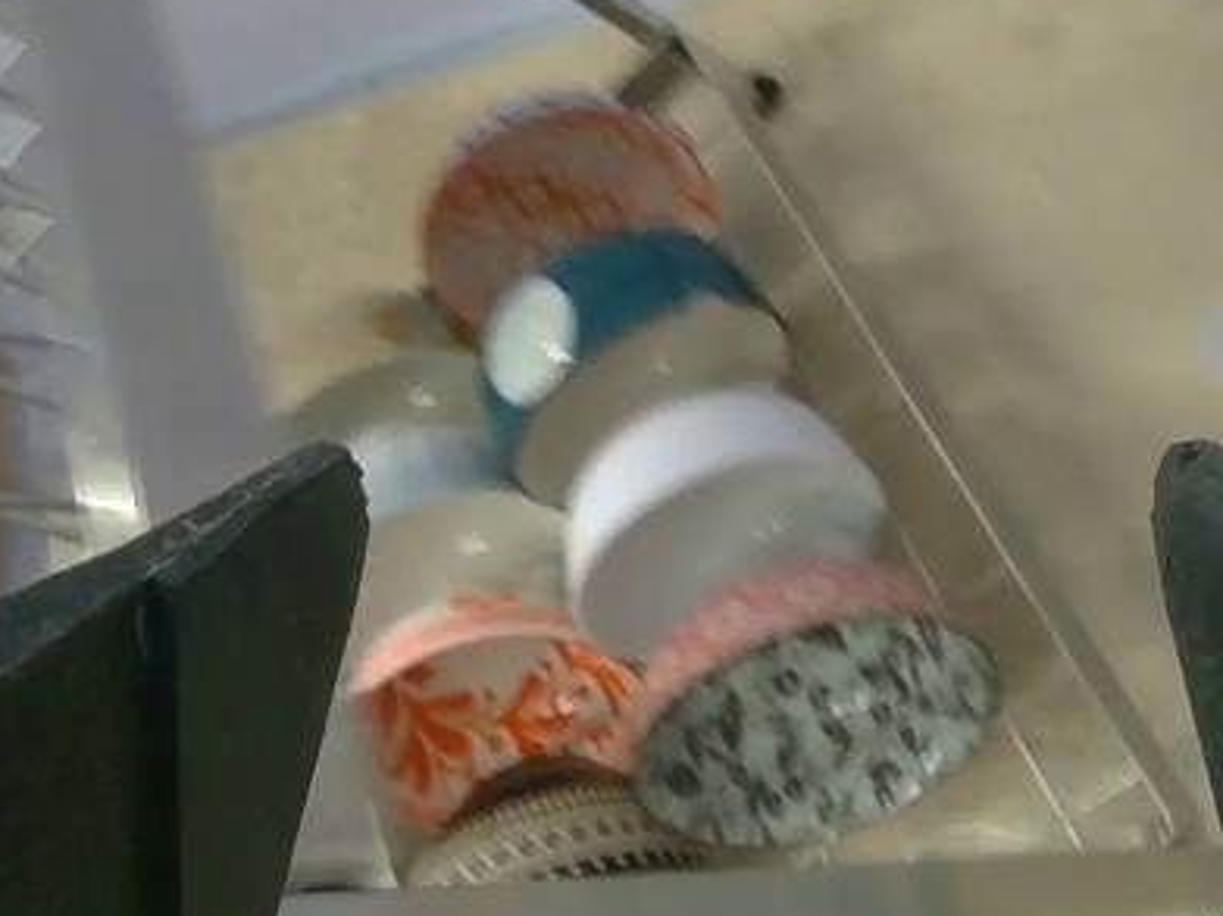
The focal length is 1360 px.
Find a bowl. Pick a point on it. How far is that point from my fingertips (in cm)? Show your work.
Where the fingertips would meet: at (758, 467), depth ≈ 15.0 cm
Bowl: at (724, 486), depth ≈ 42.1 cm
Ahead = object depth − fingertip depth = 42.1 − 15.0 = 27.1 cm
Right of the fingertips ≈ -1.4 cm
Down from the fingertips ≈ 3.3 cm
Distance = √(ahead² + right² + down²) = √(27.1² + (-1.4)² + 3.3²) = 27.3 cm
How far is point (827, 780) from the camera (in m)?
0.456
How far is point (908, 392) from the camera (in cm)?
54.1
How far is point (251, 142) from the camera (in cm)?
86.9
